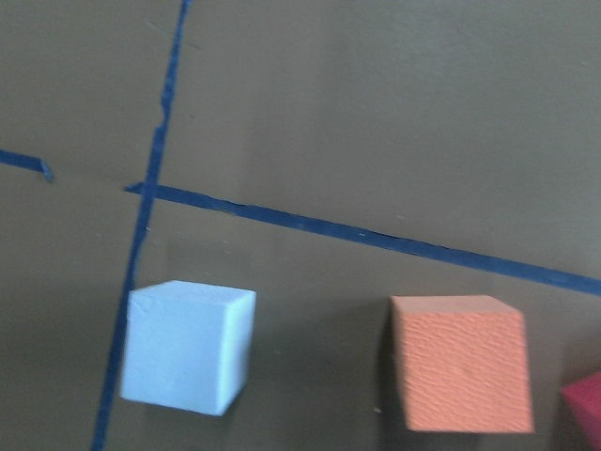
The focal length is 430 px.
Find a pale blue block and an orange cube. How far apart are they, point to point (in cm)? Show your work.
Pale blue block: at (189, 329), depth ≈ 24.1 cm
Orange cube: at (460, 345), depth ≈ 22.2 cm
Gap across the image ≈ 14.4 cm
Depth gap = 24.1 − 22.2 = 1.9 cm
Total distance = √(gap across the image² + depth gap²) = √(14.4² + 1.9²) = 14.5 cm
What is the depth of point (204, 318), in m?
0.241
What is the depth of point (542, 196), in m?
0.274
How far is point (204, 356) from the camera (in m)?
0.240
